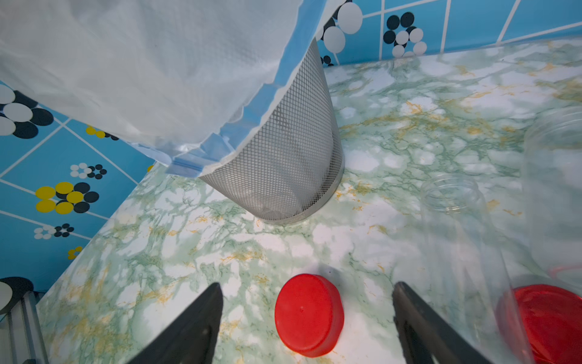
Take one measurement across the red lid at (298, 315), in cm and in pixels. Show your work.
Real size ≈ 7.2 cm
Edge pixels: (274, 315), (344, 315)
Size in the image = 344 − 274 = 70 px
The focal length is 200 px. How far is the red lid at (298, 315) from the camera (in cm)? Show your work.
Distance = focal length × real size / size in the image = 200 × 7.2 / 70 = 20.6 cm
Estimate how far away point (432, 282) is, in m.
0.21
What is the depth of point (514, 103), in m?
0.28
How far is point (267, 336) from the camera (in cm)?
23.3
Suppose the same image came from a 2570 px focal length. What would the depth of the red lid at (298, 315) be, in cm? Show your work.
Distance = focal length × real size / size in the image = 2570 × 7.2 / 70 = 264.3 cm
